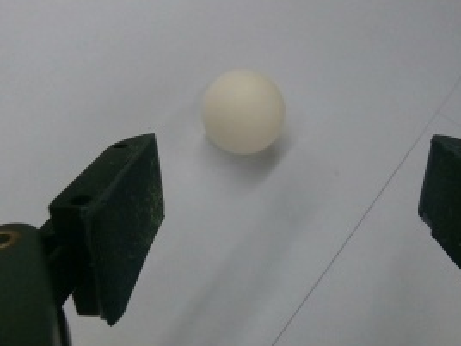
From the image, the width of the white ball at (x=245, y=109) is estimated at 4 cm.
